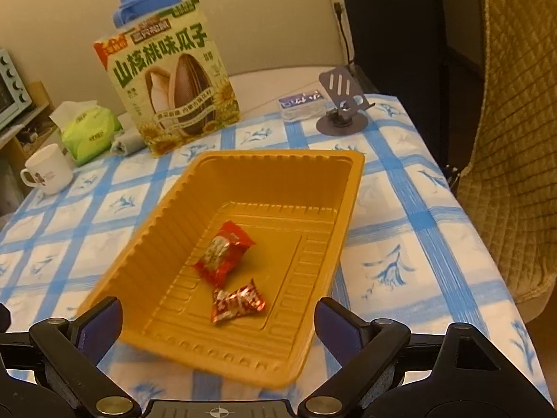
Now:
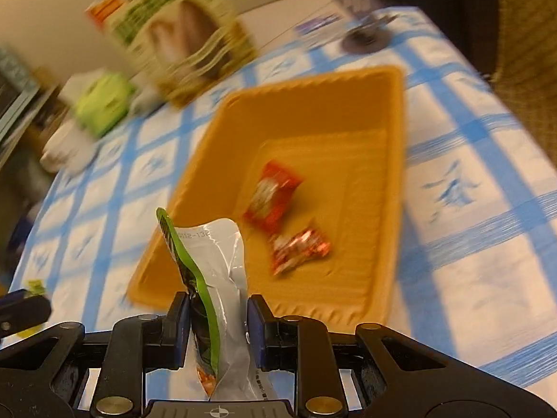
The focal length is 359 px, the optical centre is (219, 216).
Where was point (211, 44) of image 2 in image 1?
[199, 101]
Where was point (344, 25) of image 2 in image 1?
[324, 105]
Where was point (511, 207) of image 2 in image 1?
[443, 292]
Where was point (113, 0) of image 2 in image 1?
[121, 39]
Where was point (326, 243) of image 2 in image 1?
[261, 302]
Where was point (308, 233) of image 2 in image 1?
[246, 290]
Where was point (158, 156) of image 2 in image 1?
[129, 196]
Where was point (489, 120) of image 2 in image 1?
[439, 211]
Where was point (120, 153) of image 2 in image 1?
[94, 185]
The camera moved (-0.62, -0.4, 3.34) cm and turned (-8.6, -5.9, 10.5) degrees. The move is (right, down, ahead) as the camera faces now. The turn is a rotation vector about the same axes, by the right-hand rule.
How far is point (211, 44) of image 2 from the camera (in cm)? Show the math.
Match in image 1: (199, 101)
Lens distortion: too large to triangulate
Estimated depth: about 55.6 cm
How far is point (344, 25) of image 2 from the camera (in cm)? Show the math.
Match in image 1: (324, 105)
Lens distortion: too large to triangulate
Estimated depth: about 49.1 cm
